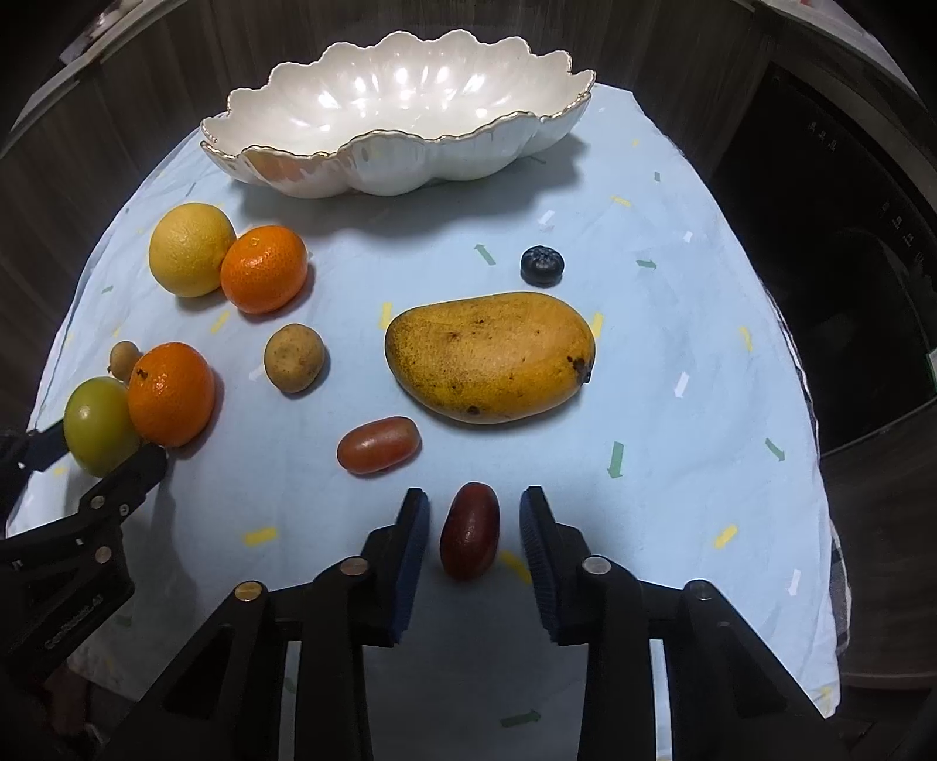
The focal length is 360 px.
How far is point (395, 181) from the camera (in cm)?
15.0
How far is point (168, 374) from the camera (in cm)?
10.6
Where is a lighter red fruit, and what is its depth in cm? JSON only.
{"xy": [379, 444], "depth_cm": 12.1}
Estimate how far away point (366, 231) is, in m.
0.178
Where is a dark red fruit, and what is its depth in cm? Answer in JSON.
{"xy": [470, 530], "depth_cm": 11.0}
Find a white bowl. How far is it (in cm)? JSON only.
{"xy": [381, 170], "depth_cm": 13.9}
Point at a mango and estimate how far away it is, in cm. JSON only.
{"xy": [491, 356], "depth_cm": 11.4}
